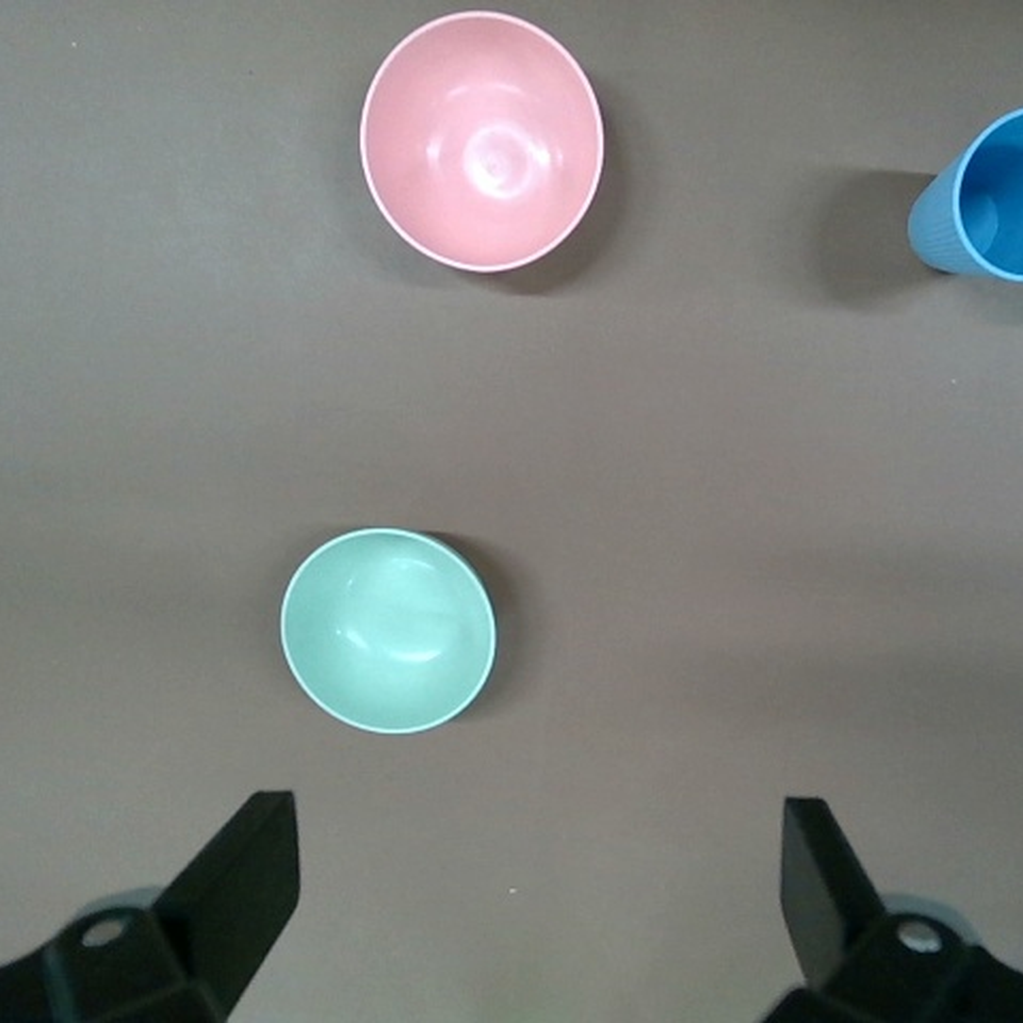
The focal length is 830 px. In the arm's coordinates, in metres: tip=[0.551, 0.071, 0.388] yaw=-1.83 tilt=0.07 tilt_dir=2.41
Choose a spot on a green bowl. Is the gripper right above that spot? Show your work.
Green bowl: at (386, 619)
Going straight down, the gripper lands at: (597, 501)
Offset right in the picture ~ -0.144 m
Offset up in the picture ~ -0.080 m
Picture right, in the arm's axes = (cos(yaw), sin(yaw)) = (cos(-1.83), sin(-1.83)) = (-0.256, -0.967)
Picture up, in the arm's axes = (-sin(yaw), cos(yaw)) = (0.967, -0.256)
Move = offset right * picture right + offset up * picture up = -0.144 * (-0.256, -0.967) + (-0.080) * (0.967, -0.256) = (-0.040, 0.160) m
Goal = tip + move = (0.551, 0.071) + (-0.040, 0.160) = (0.511, 0.231) m
Length of the move = sqrt((-0.040)**2 + 0.160**2) = 0.165 m
Lined up (within 0.02 m)? 0.165 >= 0.02, so no
